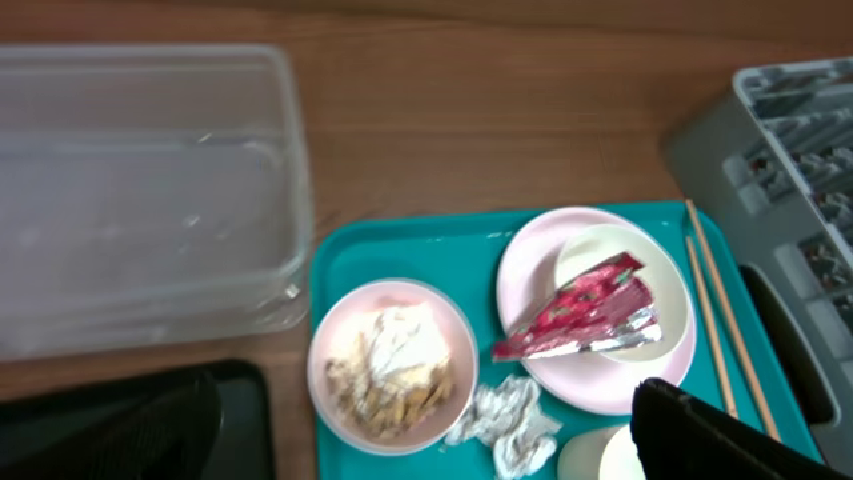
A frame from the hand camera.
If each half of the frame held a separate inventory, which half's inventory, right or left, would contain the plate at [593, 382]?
right

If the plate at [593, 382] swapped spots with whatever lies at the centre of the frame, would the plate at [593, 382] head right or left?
left

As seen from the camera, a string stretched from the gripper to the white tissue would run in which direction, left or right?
right

